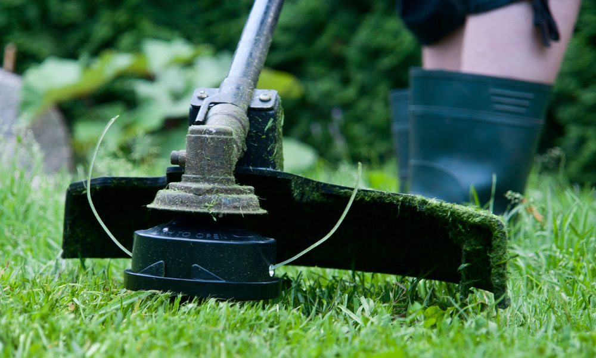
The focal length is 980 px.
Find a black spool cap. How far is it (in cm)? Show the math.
Location: (203, 260)
Opposite edges: (133, 254), (275, 262)
Apparent span = √((275 - 133)² + (262 - 254)²) = 142 px
Real span ≈ 10.6 cm
Depth = focal length · real span / apparent span = 980 · 10.6 / 142 = 73.2 cm
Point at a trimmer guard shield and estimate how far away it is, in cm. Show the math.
Location: (310, 218)
Opposite edges: (65, 206), (503, 245)
Apparent span = √((503 - 65)² + (245 - 206)²) = 440 px
Real span ≈ 36.0 cm
Depth = focal length · real span / apparent span = 980 · 36.0 / 440 = 80.2 cm
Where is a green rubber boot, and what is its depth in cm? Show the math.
Location: (472, 135)
Opposite edges: (410, 167), (549, 93)
Apparent span = √((549 - 410)² + (167 - 93)²) = 157 px
Real span ≈ 16.4 cm
Depth = focal length · real span / apparent span = 980 · 16.4 / 157 = 102.4 cm
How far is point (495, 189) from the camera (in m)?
1.02
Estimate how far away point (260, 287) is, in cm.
73.3
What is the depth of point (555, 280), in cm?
84.4
